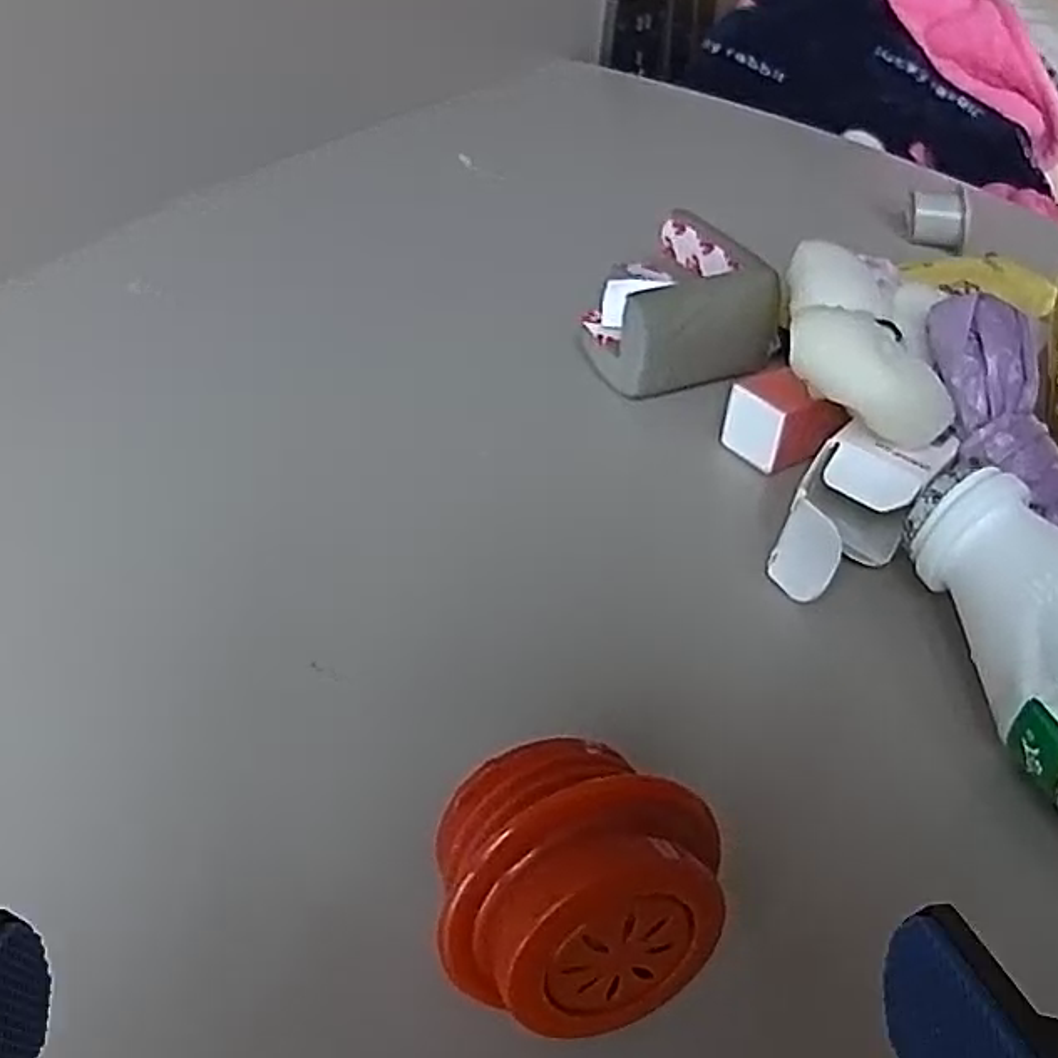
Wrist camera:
How wide is the crushed orange-red plastic cup @ (583, 909), so I know how far to open the claw?
A) 0.057 m
B) 0.038 m
C) 0.026 m
Answer:
B)
Give me the range from the camera to the crushed orange-red plastic cup @ (583, 909).
A) 0.239 m
B) 0.766 m
C) 0.134 m
D) 0.428 m
Answer:
C)
